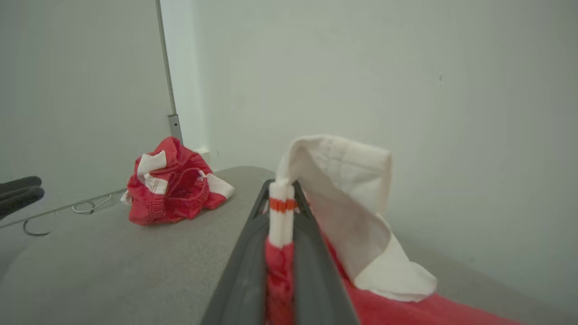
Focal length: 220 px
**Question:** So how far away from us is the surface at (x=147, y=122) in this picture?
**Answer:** 36.7 in, roughly.

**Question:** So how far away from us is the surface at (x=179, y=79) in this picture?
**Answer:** 38.3 in, roughly.

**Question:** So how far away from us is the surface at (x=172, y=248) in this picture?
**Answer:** 12.1 in, roughly.

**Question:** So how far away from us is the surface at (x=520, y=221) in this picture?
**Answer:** 14.4 in, roughly.

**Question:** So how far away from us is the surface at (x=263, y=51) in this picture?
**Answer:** 26.6 in, roughly.

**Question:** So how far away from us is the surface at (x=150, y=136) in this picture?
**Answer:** 37.6 in, roughly.

